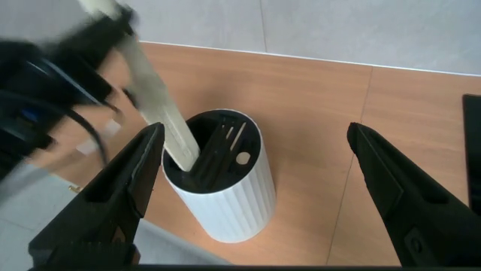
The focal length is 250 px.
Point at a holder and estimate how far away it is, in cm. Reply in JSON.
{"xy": [228, 207], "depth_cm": 35.7}
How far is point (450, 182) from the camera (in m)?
0.462
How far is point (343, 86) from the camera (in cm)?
65.5
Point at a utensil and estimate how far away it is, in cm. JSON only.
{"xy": [162, 113], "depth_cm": 31.2}
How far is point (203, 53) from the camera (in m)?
0.883
